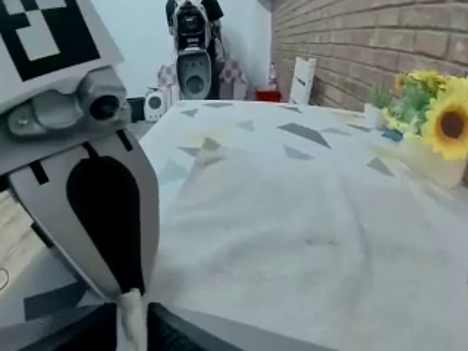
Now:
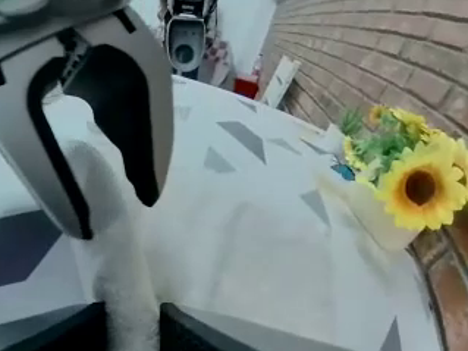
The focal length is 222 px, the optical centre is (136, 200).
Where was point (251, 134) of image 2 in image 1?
[308, 129]
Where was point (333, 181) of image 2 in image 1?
[386, 147]
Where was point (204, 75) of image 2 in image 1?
[226, 97]
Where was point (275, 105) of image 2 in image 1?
[305, 103]
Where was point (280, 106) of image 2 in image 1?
[311, 103]
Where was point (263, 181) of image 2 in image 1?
[336, 160]
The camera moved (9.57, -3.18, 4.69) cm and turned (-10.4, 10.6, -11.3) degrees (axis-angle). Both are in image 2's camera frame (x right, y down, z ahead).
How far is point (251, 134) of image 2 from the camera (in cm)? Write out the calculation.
Match in image 1: (308, 129)
Lens distortion: too large to triangulate
Estimated depth ≈ 34.0 cm
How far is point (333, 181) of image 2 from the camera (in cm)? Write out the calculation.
Match in image 1: (386, 147)
Lens distortion: too large to triangulate
Estimated depth ≈ 28.7 cm
